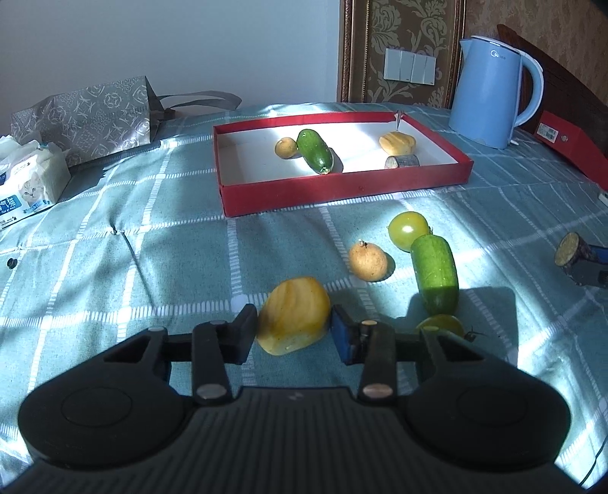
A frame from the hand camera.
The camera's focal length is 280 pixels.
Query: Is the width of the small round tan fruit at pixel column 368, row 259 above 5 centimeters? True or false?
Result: false
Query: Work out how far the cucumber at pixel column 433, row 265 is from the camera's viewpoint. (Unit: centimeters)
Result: around 18.3 centimeters
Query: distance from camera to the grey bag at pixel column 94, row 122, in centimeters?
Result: around 34.8 centimeters
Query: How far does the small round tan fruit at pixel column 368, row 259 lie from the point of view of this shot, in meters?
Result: around 0.196 meters
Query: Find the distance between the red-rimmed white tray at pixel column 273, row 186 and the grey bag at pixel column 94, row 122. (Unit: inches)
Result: around 14.0 inches
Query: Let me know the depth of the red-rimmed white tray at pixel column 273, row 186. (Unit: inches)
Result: around 9.9 inches
